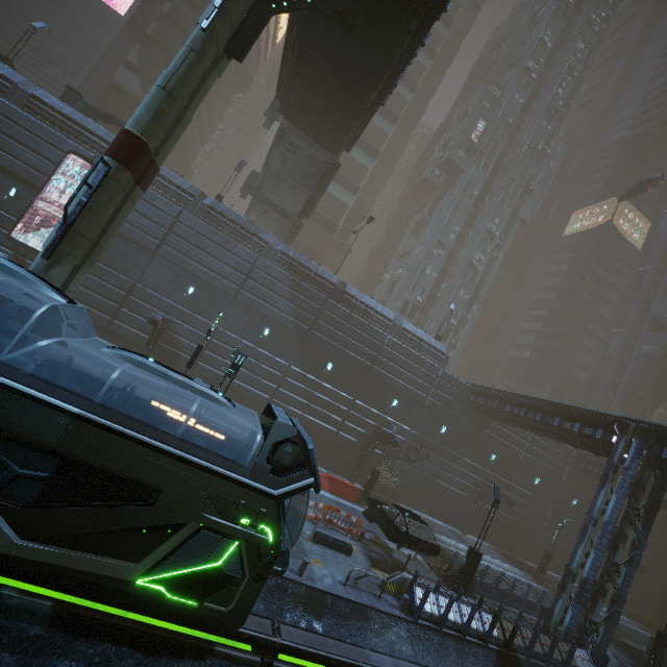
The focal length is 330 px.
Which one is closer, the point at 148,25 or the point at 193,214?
the point at 193,214

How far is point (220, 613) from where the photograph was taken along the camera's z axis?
7.98 metres

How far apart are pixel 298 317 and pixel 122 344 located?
12130 mm

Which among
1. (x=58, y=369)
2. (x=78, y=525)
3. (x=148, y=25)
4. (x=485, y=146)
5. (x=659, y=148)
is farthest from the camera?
(x=659, y=148)

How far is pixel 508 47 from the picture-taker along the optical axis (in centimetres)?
5509

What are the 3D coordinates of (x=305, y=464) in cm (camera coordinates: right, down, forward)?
(-74, 353, 899)

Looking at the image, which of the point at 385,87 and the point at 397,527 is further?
the point at 385,87

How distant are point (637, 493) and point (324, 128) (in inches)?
1111

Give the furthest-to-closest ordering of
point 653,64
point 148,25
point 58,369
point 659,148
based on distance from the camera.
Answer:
point 653,64 > point 659,148 > point 148,25 > point 58,369

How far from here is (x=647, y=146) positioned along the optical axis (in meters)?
58.8

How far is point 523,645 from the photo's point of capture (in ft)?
46.4

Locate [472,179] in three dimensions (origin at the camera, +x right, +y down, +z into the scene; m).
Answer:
(19.53, -21.58, 46.81)

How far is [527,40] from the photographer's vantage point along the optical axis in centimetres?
5300

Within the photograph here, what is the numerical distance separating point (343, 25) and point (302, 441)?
1646 centimetres

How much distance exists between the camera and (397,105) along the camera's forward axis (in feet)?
153

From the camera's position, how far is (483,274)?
162 feet

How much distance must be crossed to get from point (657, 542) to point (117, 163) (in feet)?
194

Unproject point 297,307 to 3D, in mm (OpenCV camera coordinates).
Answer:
(-2773, -1969, 25719)

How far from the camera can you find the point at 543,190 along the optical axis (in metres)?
52.4

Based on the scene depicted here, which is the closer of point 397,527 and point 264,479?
point 264,479

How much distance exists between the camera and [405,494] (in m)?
28.7

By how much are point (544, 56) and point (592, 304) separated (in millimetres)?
39077

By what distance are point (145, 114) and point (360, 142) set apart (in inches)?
1576
